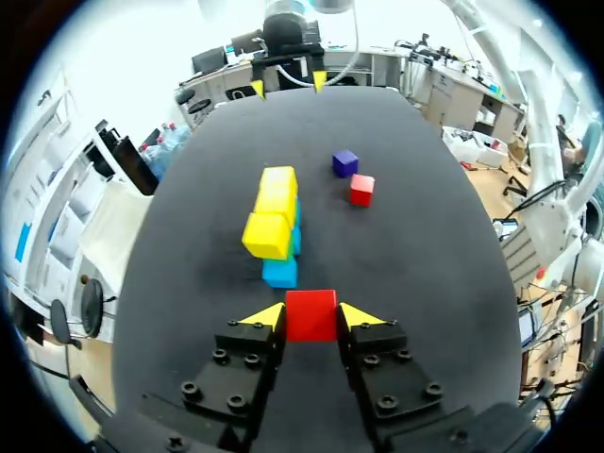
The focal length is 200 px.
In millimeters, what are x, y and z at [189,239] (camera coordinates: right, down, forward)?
(-197, 13, 278)

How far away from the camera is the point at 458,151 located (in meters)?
1.344

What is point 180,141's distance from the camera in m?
1.449

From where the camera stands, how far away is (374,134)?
0.381 m

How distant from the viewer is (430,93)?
1404 millimetres

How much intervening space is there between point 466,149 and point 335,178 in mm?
1840

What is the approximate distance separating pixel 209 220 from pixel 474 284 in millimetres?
408

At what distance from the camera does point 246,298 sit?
0.223m

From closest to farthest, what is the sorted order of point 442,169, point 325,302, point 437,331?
point 325,302 < point 437,331 < point 442,169

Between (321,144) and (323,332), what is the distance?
1.155 ft

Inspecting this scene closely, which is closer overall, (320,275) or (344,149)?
(320,275)

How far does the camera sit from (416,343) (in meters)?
0.174

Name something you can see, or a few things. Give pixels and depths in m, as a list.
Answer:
- red cube (310,314): 0.106 m

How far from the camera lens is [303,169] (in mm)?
334

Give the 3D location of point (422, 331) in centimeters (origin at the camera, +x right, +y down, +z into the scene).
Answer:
(12.6, 11.5, 17.9)

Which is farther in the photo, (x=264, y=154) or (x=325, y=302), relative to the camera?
(x=264, y=154)

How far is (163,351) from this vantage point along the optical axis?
18.1cm

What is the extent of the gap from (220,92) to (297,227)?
3251 mm
